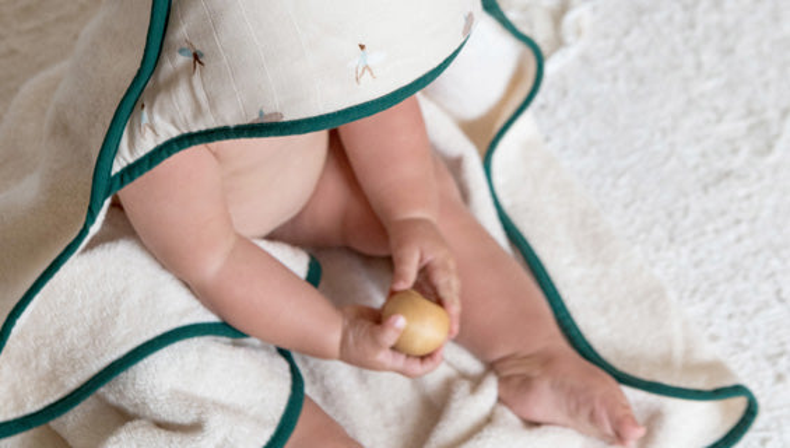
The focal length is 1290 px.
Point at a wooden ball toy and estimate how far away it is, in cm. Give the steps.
Position in the image: (418, 322)
Edges: (395, 293), (438, 347)
Span in pixels = √((438 - 395)² + (347 - 293)²) = 69 px
Actual span ≈ 4.7 cm
Distance from the camera = focal length · actual span / span in pixels = 1290 · 4.7 / 69 = 87.9 cm
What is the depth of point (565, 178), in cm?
106.1
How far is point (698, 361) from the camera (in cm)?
95.2
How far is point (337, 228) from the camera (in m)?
0.992
